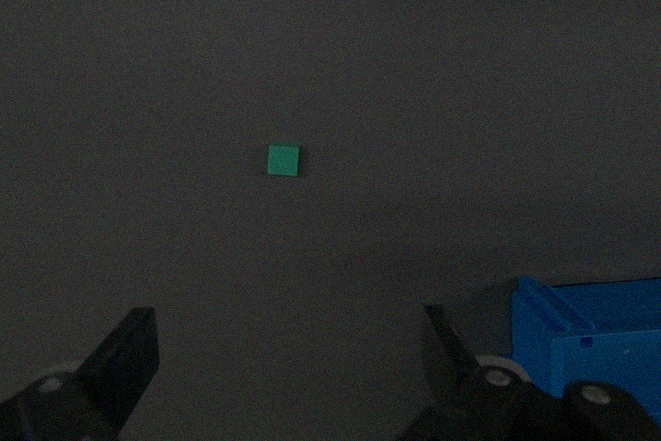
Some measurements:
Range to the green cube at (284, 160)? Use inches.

about 22.8 in

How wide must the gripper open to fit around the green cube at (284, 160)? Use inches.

about 1.6 in

